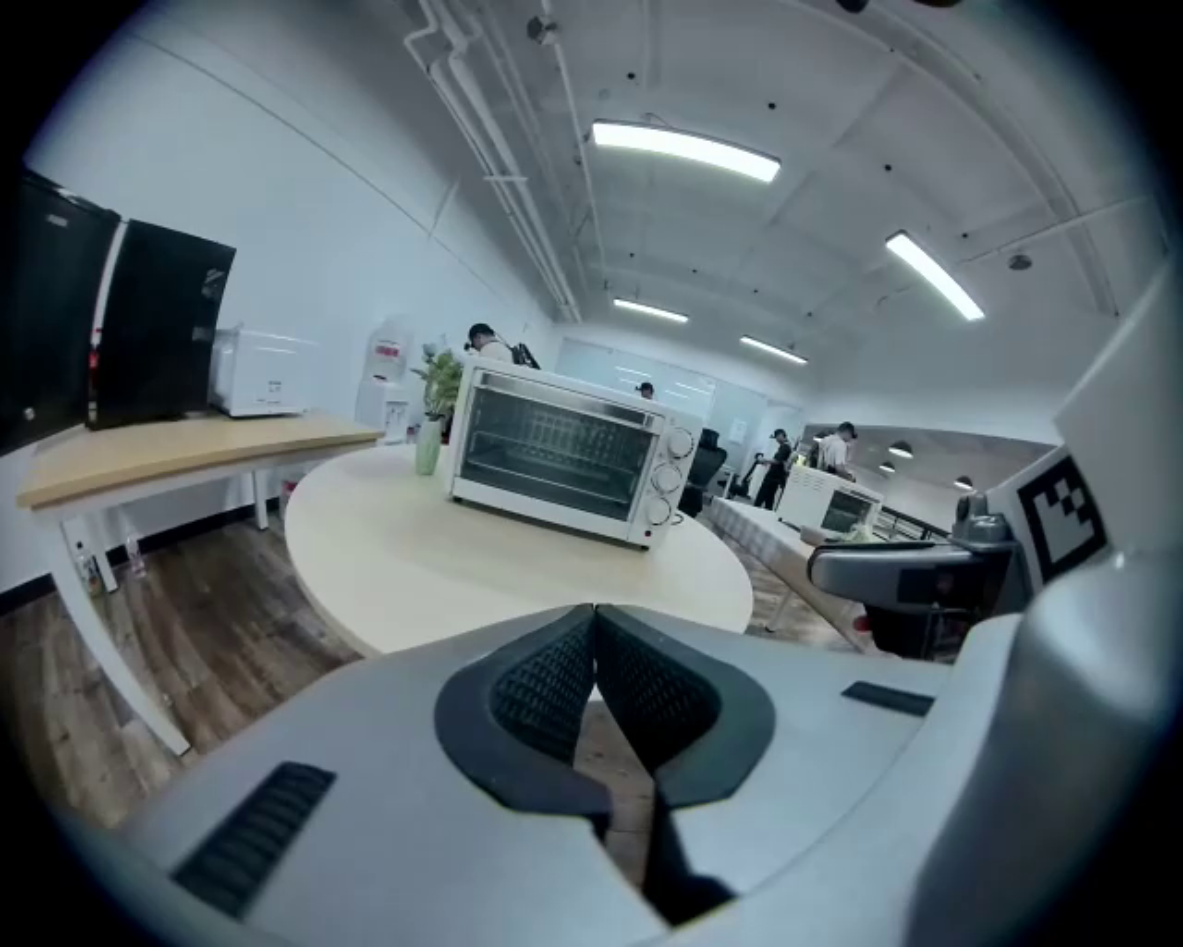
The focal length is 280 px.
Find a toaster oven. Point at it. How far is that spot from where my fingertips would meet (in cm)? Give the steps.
Where the fingertips would meet: pixel (615, 599), depth ≈ 11.0 cm
Toaster oven: pixel (561, 452), depth ≈ 50.3 cm
Ahead = object depth - fingertip depth = 50.3 - 11.0 = 39.3 cm
Right of the fingertips ≈ -7.2 cm
Down from the fingertips ≈ -8.8 cm
Total distance = sqrt(ahead^2 + right^2 + down^2) = sqrt(39.3^2 + (-7.2)^2 + (-8.8)^2) = 40.9 cm
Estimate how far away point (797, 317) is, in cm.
475.6
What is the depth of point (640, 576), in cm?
45.4
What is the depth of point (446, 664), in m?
0.062
